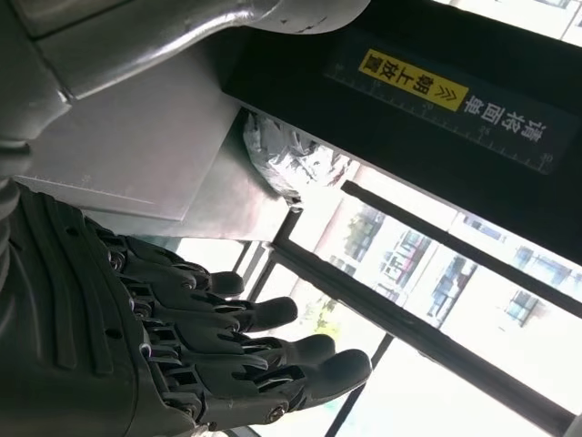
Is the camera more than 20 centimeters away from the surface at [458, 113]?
Yes.
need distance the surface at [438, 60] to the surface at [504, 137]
~8.9 centimeters.
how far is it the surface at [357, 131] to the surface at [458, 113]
~8.7 centimeters.
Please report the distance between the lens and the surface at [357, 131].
~36.8 centimeters.
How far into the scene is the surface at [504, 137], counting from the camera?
~32.9 centimeters.
